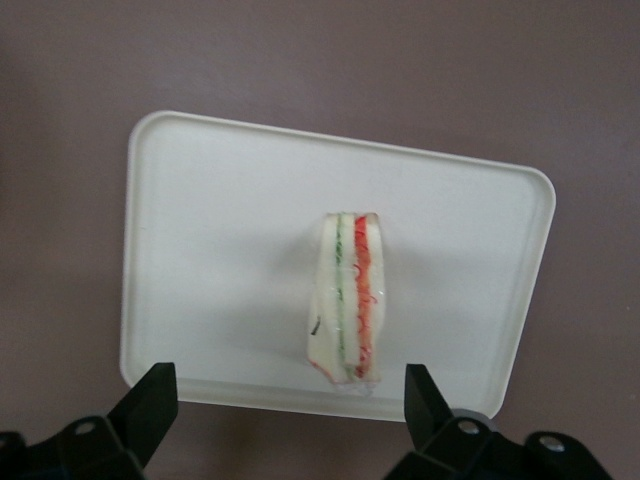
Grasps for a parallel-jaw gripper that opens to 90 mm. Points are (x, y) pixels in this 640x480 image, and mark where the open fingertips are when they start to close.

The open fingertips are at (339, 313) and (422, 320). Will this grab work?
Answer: No

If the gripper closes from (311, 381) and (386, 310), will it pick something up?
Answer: No

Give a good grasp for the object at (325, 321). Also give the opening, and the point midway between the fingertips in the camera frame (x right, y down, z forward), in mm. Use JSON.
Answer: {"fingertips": [[312, 319], [391, 326]], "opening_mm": 63, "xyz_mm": [23, 61, 305]}

